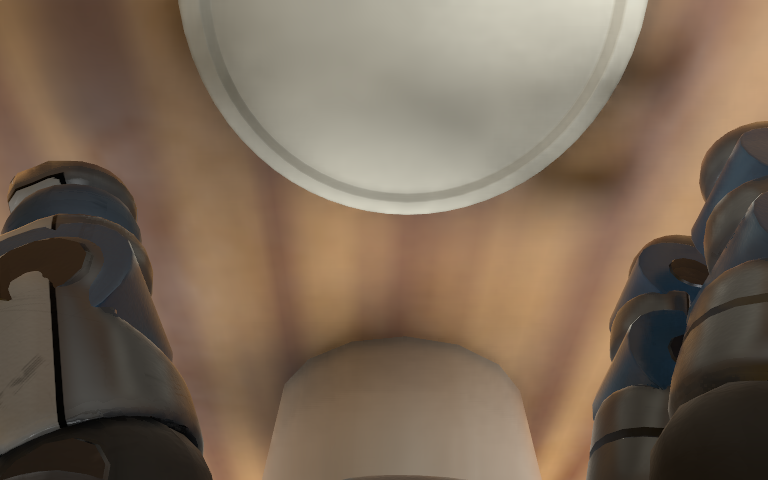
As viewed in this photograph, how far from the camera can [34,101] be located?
0.135 metres

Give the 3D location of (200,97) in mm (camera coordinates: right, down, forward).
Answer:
(-49, -38, 133)

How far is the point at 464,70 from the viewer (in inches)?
4.71

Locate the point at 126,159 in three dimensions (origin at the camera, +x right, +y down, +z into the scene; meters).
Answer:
(-0.076, -0.024, 0.146)

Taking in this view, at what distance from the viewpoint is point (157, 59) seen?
0.127m

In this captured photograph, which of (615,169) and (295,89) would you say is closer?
(295,89)

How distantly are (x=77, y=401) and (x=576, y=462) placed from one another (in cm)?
25.3

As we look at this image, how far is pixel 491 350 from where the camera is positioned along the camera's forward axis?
19.7 centimetres

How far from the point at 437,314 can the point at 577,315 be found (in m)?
0.052

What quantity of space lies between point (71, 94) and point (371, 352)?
127 mm

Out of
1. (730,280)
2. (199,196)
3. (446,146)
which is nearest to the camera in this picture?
(730,280)

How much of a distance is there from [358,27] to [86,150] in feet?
0.292

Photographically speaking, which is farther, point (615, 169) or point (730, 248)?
point (615, 169)

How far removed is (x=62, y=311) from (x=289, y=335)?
129 mm

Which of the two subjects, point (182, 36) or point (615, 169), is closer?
point (182, 36)

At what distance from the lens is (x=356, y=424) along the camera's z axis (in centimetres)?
16.6

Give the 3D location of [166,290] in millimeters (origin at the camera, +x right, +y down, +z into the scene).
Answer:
(-79, 18, 180)

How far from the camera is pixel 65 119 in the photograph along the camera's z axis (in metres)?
0.138

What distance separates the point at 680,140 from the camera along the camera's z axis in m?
0.138

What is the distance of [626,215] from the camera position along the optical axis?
0.154 metres

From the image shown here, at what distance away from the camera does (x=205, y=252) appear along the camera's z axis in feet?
0.552

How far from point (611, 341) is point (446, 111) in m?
0.067

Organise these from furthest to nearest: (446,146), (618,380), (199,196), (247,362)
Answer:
(247,362) → (199,196) → (446,146) → (618,380)
